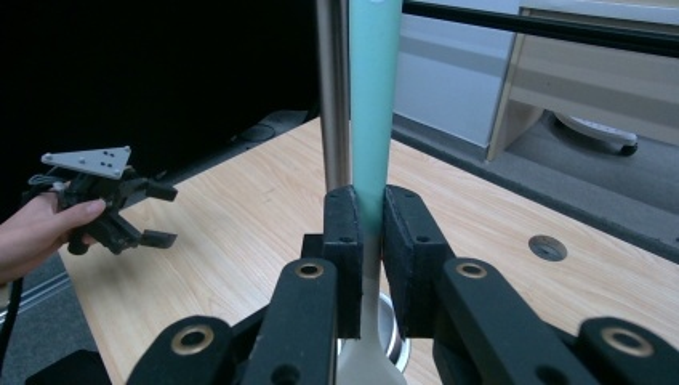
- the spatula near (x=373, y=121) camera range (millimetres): 84
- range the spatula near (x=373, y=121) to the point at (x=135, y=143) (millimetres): 1621
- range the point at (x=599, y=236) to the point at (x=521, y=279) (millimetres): 161
